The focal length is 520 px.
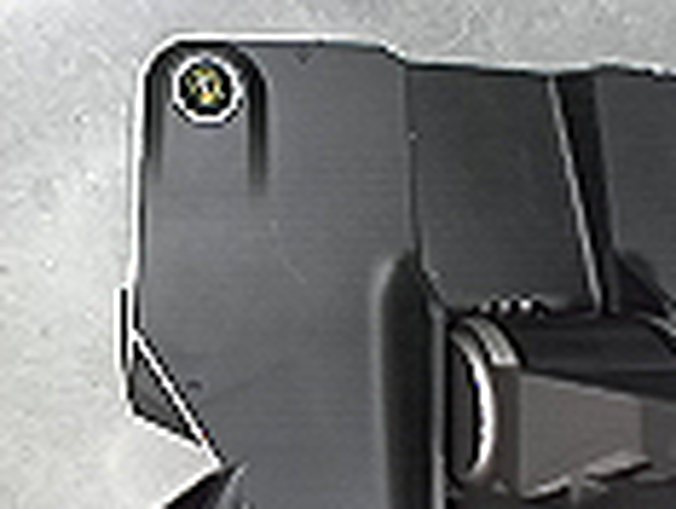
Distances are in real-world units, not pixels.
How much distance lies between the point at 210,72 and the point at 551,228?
0.346 metres

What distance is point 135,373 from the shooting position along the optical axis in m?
0.415

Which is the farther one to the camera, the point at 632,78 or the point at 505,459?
the point at 632,78

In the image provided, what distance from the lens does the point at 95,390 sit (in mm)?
668

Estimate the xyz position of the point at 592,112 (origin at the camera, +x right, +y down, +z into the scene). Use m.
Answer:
(0.246, -0.138, 0.518)

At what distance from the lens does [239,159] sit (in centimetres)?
41.9

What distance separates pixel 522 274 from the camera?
496 millimetres

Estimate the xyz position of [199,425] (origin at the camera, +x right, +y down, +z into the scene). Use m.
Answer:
(-0.103, 0.126, 0.383)

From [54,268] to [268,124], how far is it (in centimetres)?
40.6

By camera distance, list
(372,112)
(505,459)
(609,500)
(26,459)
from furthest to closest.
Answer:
(26,459) > (372,112) > (505,459) > (609,500)

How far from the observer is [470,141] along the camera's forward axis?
52.0 cm

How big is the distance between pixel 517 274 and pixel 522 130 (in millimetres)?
152

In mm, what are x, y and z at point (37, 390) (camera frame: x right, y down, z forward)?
(-384, 174, 654)

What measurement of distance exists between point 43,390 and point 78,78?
409 mm

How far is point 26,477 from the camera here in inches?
25.54

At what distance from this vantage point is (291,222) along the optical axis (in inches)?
16.61

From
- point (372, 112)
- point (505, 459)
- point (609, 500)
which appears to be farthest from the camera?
point (372, 112)

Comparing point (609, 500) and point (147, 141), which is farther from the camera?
point (147, 141)

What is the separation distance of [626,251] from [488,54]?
43.9 centimetres

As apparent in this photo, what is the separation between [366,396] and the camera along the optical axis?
0.405 m

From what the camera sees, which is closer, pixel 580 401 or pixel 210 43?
pixel 580 401

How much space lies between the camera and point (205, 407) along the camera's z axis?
0.386 meters

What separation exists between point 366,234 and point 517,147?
20.4cm
